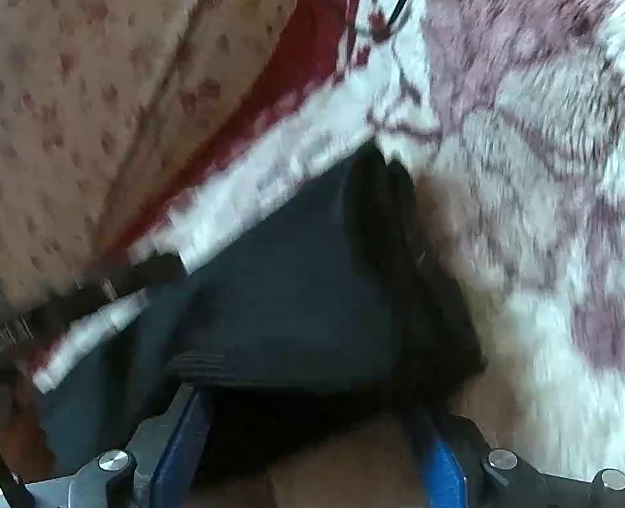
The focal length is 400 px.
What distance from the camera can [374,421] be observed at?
0.400ft

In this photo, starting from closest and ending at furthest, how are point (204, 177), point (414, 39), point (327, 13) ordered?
point (414, 39)
point (327, 13)
point (204, 177)

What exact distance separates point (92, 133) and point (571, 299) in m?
0.508

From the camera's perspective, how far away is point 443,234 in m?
0.145

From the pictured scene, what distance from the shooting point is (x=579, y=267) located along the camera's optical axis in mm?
93

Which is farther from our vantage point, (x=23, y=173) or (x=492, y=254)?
(x=23, y=173)

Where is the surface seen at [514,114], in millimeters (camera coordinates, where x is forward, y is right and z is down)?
(118, 68, -48)

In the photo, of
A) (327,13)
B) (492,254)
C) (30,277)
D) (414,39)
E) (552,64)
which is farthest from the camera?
(30,277)

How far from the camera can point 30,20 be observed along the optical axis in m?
0.373

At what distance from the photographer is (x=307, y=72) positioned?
32.1cm

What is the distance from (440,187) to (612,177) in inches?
3.23

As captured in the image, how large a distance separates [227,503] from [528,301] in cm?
13.8

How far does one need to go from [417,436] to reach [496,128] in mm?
107

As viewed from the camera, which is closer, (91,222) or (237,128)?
(237,128)

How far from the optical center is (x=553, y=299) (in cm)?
10.0

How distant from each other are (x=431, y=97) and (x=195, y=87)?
0.299 m

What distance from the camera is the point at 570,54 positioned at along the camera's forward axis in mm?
84

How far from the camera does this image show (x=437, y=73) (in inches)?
6.68

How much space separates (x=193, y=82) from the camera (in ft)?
1.282

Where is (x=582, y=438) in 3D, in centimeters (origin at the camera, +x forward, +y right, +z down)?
(7.8, 7.0, 4.6)

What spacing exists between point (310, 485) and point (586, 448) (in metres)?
0.092

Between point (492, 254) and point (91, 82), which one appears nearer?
point (492, 254)

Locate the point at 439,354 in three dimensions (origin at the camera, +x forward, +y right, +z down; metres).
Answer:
(0.103, 0.035, 0.027)
